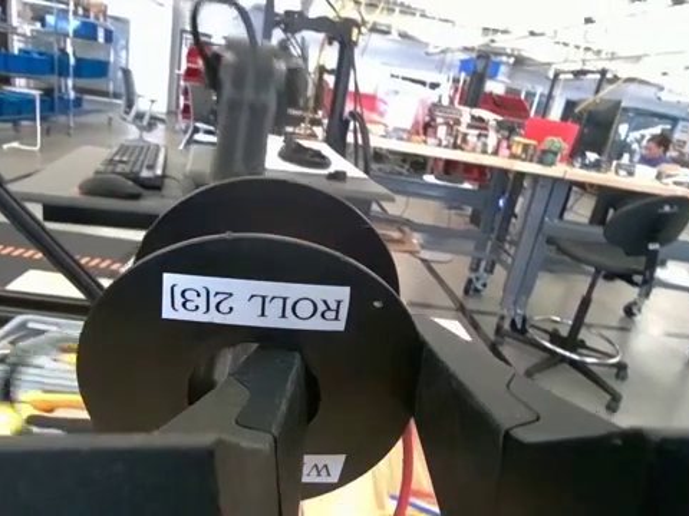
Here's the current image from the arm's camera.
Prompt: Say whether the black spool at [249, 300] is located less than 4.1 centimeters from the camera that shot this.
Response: nope

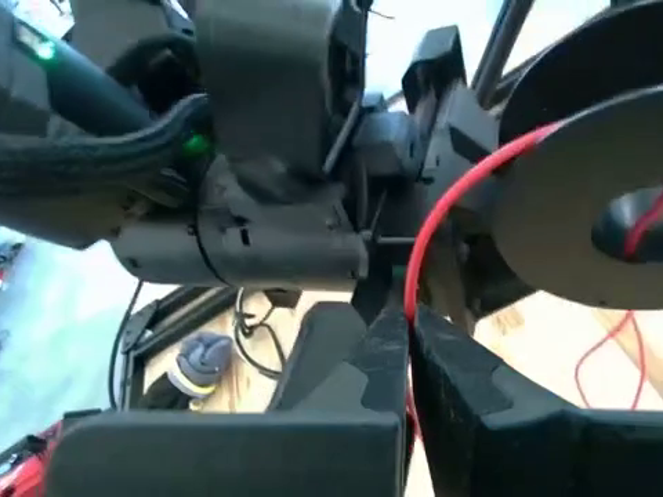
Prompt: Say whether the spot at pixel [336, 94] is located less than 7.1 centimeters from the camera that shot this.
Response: nope

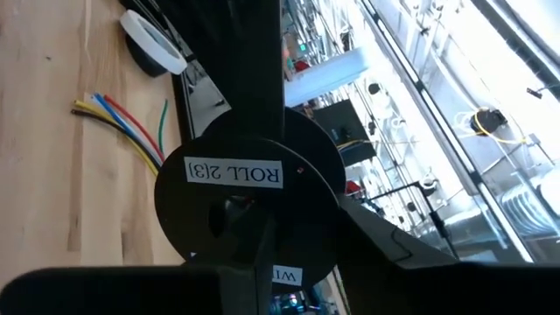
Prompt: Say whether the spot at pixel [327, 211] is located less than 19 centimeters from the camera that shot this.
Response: yep

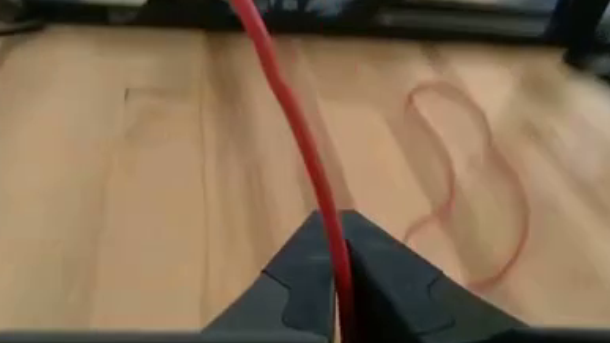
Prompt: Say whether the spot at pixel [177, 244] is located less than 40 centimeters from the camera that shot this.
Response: yep

